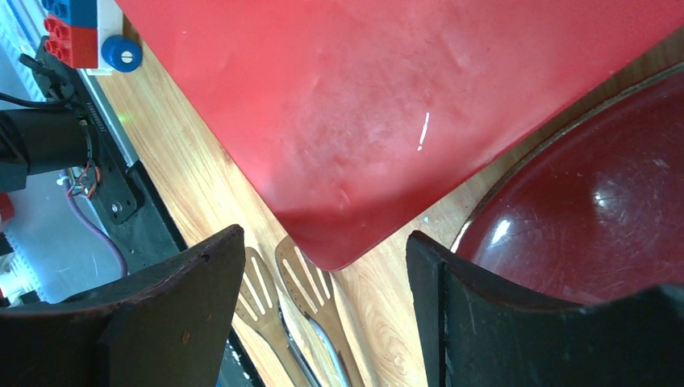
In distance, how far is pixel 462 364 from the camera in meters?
0.082

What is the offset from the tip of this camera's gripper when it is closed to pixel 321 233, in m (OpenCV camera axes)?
(-0.002, 0.001, 0.004)

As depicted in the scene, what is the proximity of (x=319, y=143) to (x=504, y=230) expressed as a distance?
107 mm

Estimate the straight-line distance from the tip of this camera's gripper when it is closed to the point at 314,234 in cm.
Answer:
0.7

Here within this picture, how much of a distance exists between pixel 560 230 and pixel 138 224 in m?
0.383

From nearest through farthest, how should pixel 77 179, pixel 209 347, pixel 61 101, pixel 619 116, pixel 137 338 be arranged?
pixel 137 338 → pixel 209 347 → pixel 619 116 → pixel 61 101 → pixel 77 179

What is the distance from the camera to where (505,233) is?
0.578 feet

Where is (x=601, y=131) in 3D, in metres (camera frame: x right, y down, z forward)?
(0.111, -0.025, 0.145)

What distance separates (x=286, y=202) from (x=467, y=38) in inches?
3.78

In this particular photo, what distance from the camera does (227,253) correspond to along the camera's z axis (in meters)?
0.128

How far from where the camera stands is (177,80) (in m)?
0.160

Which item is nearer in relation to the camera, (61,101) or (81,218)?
(61,101)

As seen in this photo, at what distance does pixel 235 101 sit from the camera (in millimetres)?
153

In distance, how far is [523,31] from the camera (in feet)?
0.321

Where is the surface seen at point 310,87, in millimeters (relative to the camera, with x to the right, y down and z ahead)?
(-11, -41, 135)

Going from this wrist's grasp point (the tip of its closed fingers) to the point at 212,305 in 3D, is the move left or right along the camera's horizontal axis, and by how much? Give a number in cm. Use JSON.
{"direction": "left", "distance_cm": 3.5}

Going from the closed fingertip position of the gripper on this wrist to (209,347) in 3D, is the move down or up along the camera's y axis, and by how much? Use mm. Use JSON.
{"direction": "down", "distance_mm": 32}

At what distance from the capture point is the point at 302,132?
14.3 cm

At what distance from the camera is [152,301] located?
0.252 feet

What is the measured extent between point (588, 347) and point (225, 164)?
26.6 centimetres

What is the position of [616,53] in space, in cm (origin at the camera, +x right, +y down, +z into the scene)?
(7.4, -3.7, 9.1)

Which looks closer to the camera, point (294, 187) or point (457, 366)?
point (457, 366)

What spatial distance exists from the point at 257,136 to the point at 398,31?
0.074 metres

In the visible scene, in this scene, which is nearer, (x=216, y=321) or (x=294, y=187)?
(x=216, y=321)

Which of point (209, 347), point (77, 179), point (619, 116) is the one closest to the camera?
point (209, 347)

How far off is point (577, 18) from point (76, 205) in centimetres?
50.7

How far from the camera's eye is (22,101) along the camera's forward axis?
320mm
